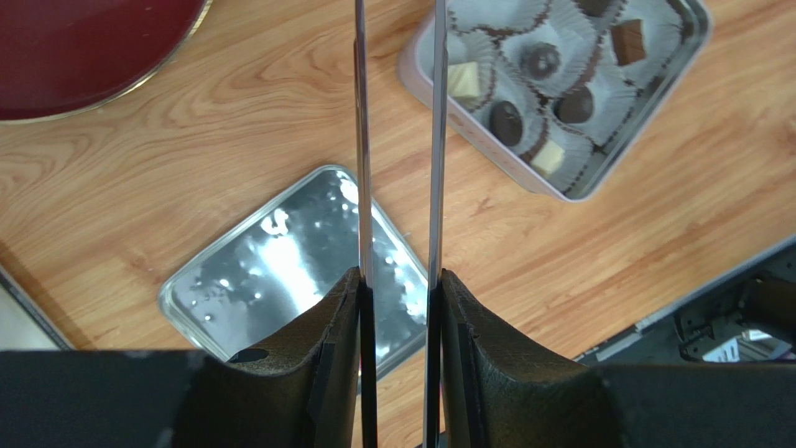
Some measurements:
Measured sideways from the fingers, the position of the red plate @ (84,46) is 21.4cm left.
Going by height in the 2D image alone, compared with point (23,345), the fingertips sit higher.
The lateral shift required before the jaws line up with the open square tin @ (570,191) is 14.1cm right.
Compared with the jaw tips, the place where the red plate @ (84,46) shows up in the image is higher.
